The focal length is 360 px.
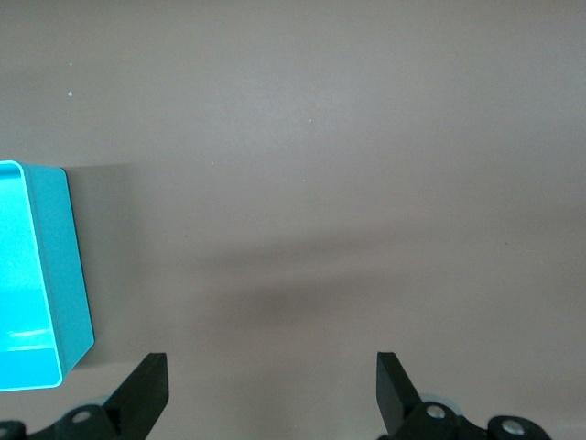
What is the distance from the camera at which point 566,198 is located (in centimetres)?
56.5

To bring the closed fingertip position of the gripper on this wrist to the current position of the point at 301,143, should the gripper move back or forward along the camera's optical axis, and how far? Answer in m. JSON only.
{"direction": "forward", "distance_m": 0.385}

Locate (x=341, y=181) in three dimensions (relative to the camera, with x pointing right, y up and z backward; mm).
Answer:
(73, 66, -559)

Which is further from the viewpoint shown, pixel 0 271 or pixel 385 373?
pixel 0 271

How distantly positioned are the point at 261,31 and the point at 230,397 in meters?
0.600

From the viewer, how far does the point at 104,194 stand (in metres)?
0.561

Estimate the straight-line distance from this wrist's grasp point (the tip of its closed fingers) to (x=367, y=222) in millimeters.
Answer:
430

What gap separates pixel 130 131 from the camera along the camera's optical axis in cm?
54.5

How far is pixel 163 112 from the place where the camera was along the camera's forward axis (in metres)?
0.541

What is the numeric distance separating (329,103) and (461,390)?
0.539 meters

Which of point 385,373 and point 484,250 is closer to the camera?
point 385,373

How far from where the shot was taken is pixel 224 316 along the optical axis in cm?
59.5

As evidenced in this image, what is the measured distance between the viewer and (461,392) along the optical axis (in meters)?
0.620

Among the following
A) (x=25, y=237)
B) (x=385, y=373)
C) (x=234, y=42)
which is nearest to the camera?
(x=385, y=373)

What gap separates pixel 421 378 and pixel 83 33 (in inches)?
30.43

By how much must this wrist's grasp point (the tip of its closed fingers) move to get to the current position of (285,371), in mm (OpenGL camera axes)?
(-8, -193, -447)

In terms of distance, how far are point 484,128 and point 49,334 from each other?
30.98 inches

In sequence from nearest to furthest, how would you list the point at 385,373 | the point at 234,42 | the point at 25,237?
the point at 385,373
the point at 234,42
the point at 25,237

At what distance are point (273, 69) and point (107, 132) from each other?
273 millimetres

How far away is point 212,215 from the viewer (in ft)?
1.860

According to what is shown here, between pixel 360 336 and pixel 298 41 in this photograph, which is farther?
pixel 360 336

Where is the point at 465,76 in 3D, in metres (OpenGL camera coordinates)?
(0.258, 0.224, -0.534)

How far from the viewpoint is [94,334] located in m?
0.599

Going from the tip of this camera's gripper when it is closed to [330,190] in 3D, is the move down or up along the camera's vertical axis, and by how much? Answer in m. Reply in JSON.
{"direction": "up", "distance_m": 0.115}

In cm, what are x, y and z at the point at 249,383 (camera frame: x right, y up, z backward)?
(-8.1, -27.7, -61.5)

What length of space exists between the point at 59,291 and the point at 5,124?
0.273m

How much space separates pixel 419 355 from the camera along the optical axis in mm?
608
